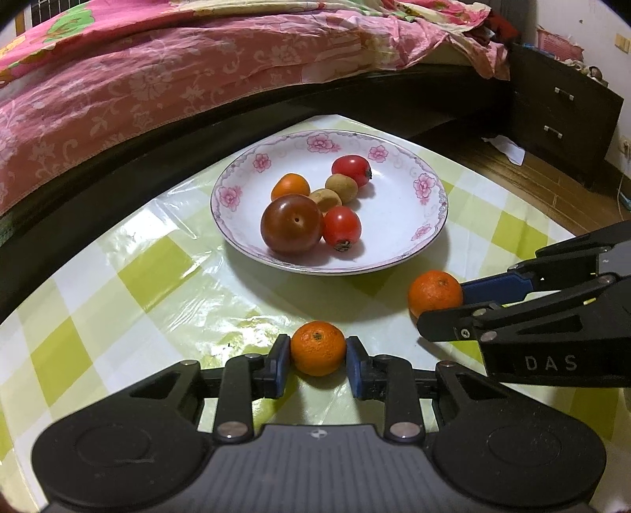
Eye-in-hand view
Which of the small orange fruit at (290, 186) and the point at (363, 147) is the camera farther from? Probably the point at (363, 147).
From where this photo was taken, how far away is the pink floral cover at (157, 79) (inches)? Around 7.9 inches.
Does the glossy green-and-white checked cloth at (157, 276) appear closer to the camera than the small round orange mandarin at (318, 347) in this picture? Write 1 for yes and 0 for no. 0
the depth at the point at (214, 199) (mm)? The point at (214, 199) sits about 207 millimetres away.
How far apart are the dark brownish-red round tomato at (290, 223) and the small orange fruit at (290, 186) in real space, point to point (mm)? That's roughly 54 millimetres.
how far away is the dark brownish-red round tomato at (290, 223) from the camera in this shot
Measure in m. Its depth is about 0.175 metres.
